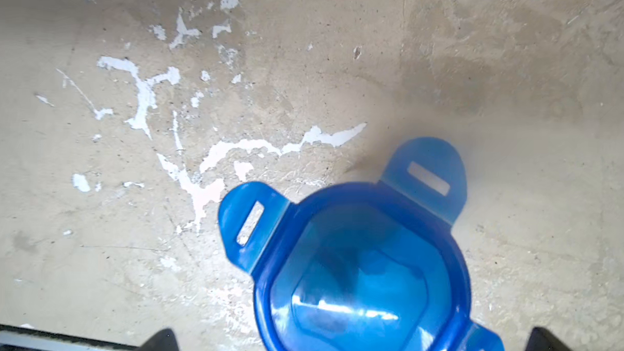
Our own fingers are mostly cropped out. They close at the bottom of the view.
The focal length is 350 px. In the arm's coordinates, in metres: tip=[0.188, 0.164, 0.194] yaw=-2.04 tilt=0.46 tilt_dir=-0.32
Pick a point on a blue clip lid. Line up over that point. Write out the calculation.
Blue clip lid: at (360, 293)
Going straight down, the gripper lands at: (359, 290)
Error right in the image: about 0.000 m
Error up in the image: about -0.001 m
Image right, in the arm's axes = (cos(yaw), sin(yaw)) = (cos(-2.04), sin(-2.04)) = (-0.452, -0.892)
Image up, in the arm's axes = (-sin(yaw), cos(yaw)) = (0.892, -0.452)
Move = error right * image right + error up * image up = 0.000 * (-0.452, -0.892) + (-0.001) * (0.892, -0.452) = (-0.001, 0.000) m
Goal = tip + move = (0.188, 0.164) + (-0.001, 0.000) = (0.187, 0.164) m
Distance to move = sqrt((-0.001)^2 + 0.000^2) = 0.001 m
Lined up before moving (within 0.02 m)? 0.001 < 0.02, so yes
